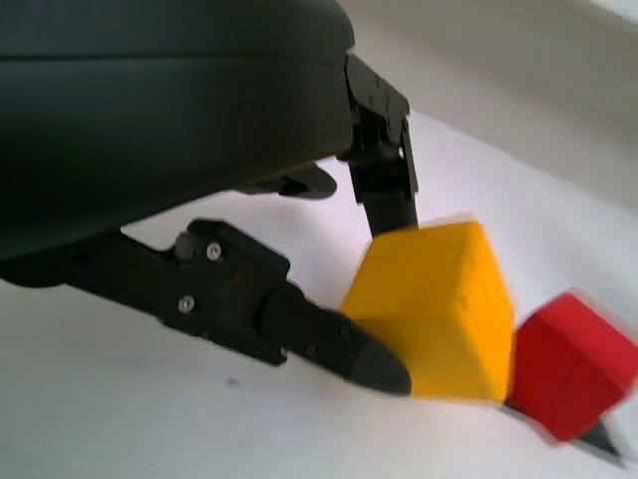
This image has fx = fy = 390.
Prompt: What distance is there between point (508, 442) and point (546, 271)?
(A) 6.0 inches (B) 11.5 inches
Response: (A)

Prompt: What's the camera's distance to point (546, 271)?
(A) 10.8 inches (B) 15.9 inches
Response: (A)

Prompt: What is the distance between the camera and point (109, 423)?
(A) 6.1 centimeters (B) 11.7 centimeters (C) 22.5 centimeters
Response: (B)

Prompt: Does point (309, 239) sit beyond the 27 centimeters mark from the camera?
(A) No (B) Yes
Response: (A)

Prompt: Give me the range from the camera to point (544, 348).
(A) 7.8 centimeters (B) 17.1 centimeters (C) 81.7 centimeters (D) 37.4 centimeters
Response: (B)

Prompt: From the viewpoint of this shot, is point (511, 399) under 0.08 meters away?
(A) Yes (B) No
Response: (B)

